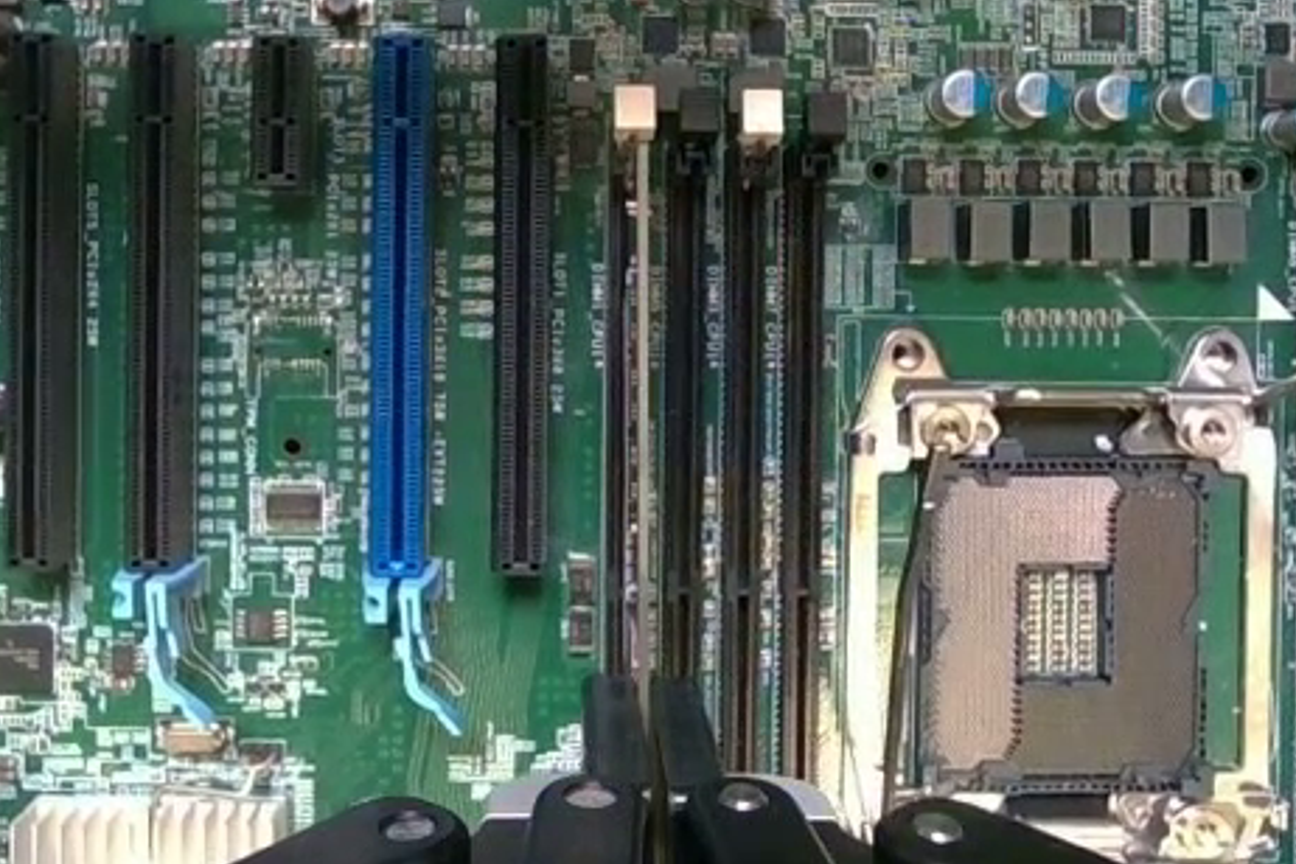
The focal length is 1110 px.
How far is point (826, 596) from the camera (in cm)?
19.3
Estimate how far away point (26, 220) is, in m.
0.186
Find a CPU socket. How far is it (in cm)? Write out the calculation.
Pixel: (1064, 598)
Edge pixels: (848, 598), (1274, 598)
Span in pixels = 1274 - 848 = 426 px
True span ≈ 7.7 cm
Depth = focal length × true span / span in pixels = 1110 × 7.7 / 426 = 20.1 cm
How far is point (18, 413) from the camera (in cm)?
18.4
